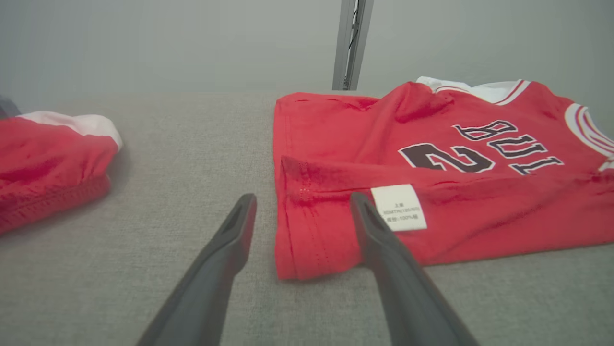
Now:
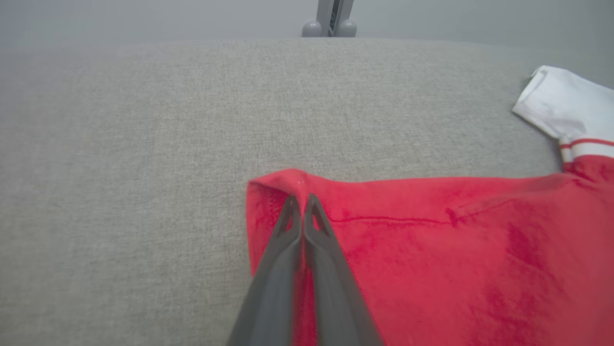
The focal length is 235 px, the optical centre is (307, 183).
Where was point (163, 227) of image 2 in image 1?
[223, 145]
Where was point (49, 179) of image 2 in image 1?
[170, 129]
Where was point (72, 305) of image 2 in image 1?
[175, 167]
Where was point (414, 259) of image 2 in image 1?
[354, 161]
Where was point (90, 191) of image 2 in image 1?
[190, 133]
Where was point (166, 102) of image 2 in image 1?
[232, 106]
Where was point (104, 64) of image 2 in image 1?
[200, 93]
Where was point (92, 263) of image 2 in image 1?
[187, 154]
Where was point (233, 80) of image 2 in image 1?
[269, 100]
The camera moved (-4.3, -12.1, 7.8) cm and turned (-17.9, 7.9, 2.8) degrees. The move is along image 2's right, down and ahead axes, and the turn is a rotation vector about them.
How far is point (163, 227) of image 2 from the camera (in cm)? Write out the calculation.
In image 1: (223, 145)
Lens distortion: small
With the camera's turn undone = (223, 145) rotated by (17.9, -7.9, -2.8) degrees = (168, 63)
Shift in y = 63 - 227 = -164 px
Pixels from centre = 63 - 183 = -120 px
Depth = (focal length * move down - pixels from centre * move ahead) / shift = (235 * (-12.1) - (-120) * 7.8) / (-164) = (-2843.5 - (-936)) / (-164) = -1907.5 / (-164) = 11.6 cm
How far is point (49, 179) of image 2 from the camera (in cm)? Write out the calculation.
In image 1: (170, 129)
Lens distortion: too large to triangulate
Estimated depth: about 12.4 cm
